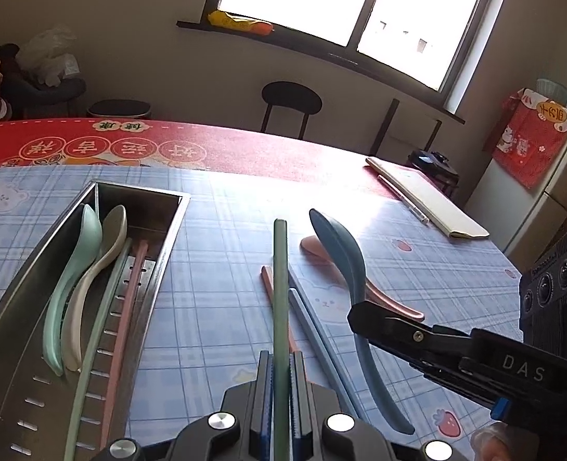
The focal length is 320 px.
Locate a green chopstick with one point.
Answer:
(280, 296)

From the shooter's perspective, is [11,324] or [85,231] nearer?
[11,324]

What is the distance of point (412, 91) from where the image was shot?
1.43 m

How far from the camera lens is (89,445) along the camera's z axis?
0.12 metres

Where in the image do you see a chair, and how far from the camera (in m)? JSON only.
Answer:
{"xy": [290, 101], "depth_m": 1.217}

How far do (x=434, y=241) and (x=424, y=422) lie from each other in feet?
1.04

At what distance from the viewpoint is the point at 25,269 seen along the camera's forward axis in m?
0.15

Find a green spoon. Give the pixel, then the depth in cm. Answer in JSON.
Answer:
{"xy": [66, 285], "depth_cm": 17.9}

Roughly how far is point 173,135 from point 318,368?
43.0 cm

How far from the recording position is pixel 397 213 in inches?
19.53

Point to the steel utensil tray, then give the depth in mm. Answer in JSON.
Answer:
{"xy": [22, 306], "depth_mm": 144}

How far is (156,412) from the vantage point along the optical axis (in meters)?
0.15

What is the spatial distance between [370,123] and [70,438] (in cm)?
159.4

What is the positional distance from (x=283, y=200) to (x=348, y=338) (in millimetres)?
209

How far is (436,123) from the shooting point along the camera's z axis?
1.57 m

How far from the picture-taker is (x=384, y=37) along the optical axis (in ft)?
4.47

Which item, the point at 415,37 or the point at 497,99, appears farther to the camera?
the point at 497,99

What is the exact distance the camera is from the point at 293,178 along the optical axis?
1.557 ft

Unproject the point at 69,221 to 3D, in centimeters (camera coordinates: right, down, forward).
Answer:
(-16.1, -1.2, 20.5)

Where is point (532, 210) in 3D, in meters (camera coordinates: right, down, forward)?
(1.357, -0.165, 1.369)

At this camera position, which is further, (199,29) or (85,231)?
(199,29)

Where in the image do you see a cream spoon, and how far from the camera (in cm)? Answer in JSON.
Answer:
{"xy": [94, 270], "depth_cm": 19.4}

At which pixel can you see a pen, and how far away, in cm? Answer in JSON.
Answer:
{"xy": [408, 204], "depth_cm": 53.3}
